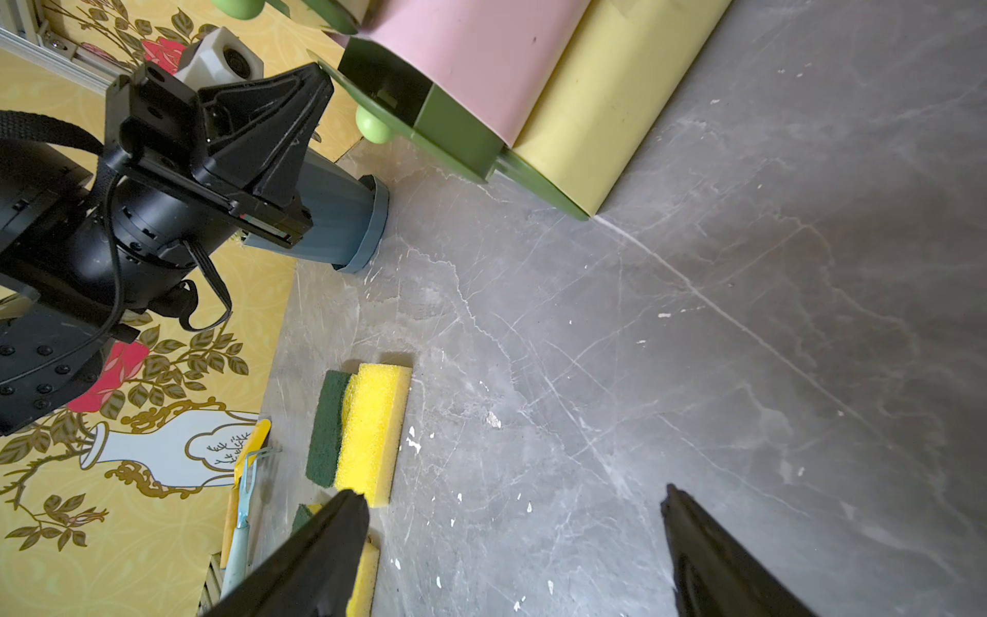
Q1. If two balls were rolled at equal speed straight from the camera, one to the pale sponge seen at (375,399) and one to the round light green knob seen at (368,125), which object would be hit first, the round light green knob or the pale sponge?
A1. The round light green knob

Q2. If the camera may only move in a straight line, which of the round light green knob or the pale sponge is the shorter trip to bump?
A2. The round light green knob

Q3. If the gripper moves right in the camera's view, relative to the round light green knob is it heading away from it or toward it?
A3. Away from it

Q4. A horizontal line sweeps up the photo from the bottom edge. Which of the pale sponge or the round light green knob does it touch first?
A4. The pale sponge

